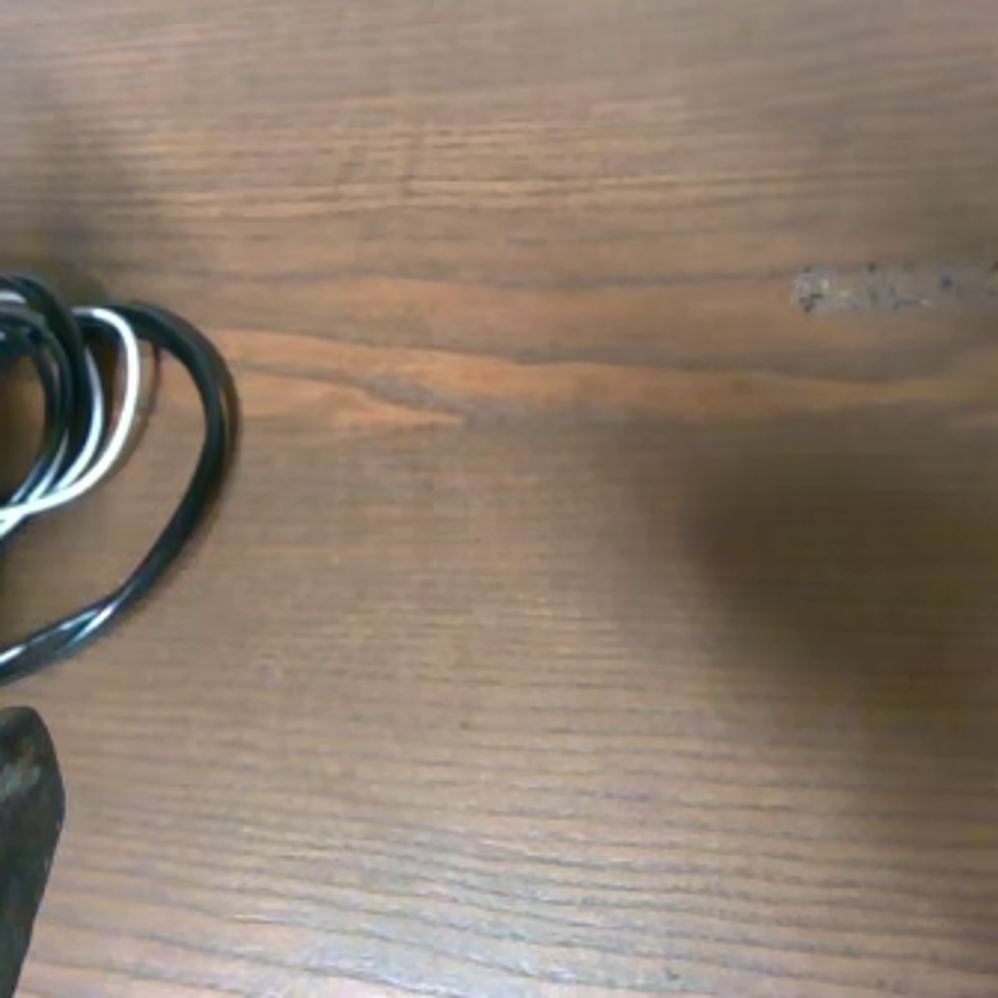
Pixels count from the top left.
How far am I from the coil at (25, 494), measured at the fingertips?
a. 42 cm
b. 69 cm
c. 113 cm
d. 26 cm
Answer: d
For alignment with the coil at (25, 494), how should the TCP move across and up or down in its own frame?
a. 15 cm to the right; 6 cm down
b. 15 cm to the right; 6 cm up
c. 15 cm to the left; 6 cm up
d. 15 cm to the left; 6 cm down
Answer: d
